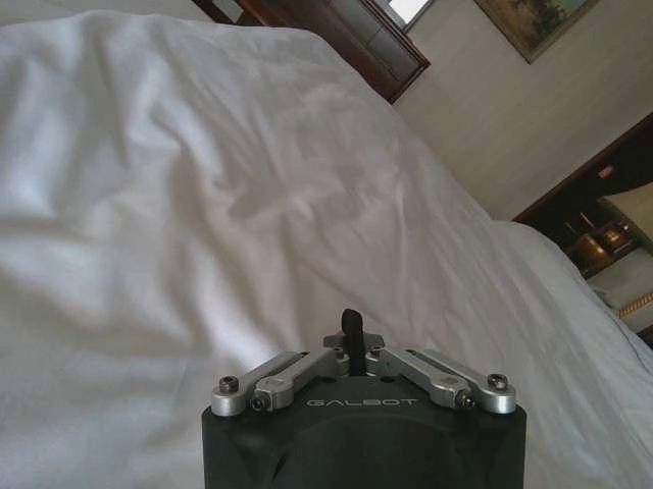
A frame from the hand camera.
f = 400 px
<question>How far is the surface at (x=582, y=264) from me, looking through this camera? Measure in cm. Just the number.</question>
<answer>238.6</answer>
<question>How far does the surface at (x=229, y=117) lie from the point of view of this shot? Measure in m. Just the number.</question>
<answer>0.376</answer>
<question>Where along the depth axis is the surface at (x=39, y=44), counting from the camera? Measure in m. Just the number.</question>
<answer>0.247</answer>
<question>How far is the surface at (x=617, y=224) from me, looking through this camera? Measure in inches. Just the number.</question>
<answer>91.5</answer>
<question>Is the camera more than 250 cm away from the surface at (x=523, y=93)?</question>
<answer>yes</answer>
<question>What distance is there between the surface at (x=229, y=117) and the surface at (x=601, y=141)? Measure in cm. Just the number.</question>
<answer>380.8</answer>
